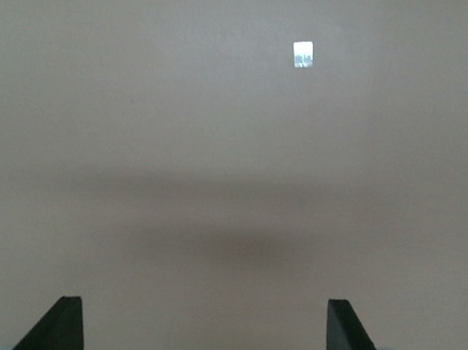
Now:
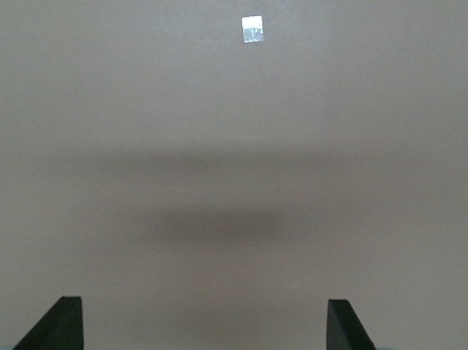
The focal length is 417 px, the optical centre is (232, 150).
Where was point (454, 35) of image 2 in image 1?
out of view
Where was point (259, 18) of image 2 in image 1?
[310, 44]
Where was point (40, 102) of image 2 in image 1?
[96, 109]
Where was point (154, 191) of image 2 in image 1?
[197, 201]
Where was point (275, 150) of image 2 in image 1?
[316, 169]
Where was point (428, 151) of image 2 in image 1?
[461, 179]
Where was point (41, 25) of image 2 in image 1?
[105, 37]
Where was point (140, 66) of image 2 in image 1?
[195, 82]
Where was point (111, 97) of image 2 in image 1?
[165, 109]
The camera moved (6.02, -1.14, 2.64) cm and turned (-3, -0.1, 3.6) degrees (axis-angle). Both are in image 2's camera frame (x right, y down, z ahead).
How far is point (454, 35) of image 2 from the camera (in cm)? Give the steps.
In image 1: out of view, so can't triangulate
Depth by eye: about 51.3 cm
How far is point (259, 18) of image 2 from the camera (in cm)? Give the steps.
In image 1: (310, 44)
Lens distortion: small
Corrected for the turn = (310, 44) rotated by (3, 0.1, -3.6) degrees = (304, 16)
Disparity in x = 304 - 259 = 45 px
Pixels from centre = 304 - 232 = 72 px
Depth = (focal length * move right - pixels from centre * move ahead) / disparity = (417 * 6.02 - 72 * 2.64) / 45 = (2510.34 - 190.08) / 45 = 2320.26 / 45 = 51.6 cm
